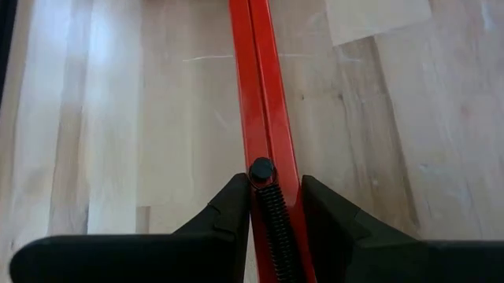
Prompt: Fingertips: closer than 1.2 centimetres to the black spring located at (x=276, y=229)? True or false?
Response: false

